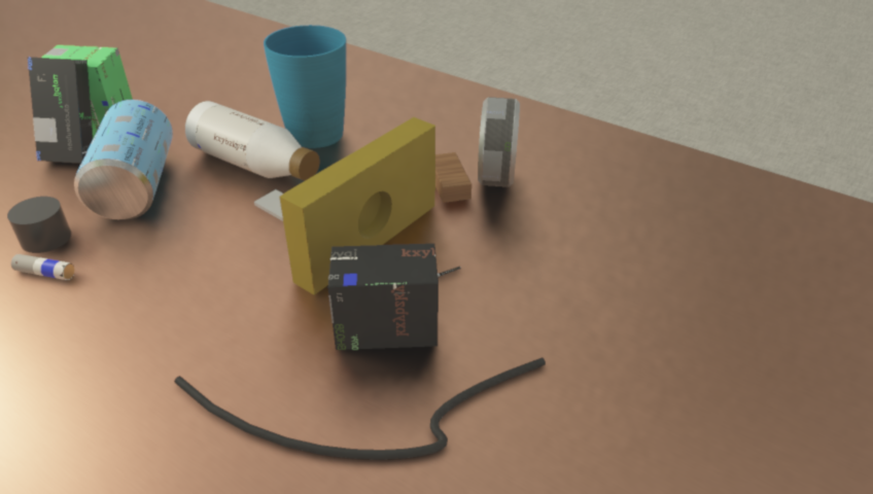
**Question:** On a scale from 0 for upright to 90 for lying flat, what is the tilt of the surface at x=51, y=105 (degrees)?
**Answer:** roughly 25°

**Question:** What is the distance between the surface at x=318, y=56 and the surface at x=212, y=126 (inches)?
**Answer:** roughly 5 inches

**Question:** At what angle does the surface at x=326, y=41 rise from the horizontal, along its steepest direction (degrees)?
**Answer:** roughly 87°

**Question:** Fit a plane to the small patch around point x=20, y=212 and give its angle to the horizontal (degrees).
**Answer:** roughly 0°

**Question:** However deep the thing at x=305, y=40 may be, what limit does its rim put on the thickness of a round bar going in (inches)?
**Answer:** roughly 3 inches

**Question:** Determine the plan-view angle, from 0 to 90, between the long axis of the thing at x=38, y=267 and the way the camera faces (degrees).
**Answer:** roughly 77°

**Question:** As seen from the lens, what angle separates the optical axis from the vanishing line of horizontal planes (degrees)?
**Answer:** roughly 39°

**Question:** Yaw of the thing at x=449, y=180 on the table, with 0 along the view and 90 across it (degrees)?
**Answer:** roughly 14°

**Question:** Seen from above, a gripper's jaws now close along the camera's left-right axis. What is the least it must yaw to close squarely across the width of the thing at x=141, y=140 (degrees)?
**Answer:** roughly 8°

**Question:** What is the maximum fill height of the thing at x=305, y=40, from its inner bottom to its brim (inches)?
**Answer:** roughly 4 inches

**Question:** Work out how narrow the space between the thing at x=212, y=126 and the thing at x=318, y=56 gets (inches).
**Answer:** roughly 1 inch

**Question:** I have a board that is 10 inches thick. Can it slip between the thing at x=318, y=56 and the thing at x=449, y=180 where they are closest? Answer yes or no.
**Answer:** no

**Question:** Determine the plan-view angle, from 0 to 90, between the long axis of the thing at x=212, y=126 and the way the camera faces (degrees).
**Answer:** roughly 57°

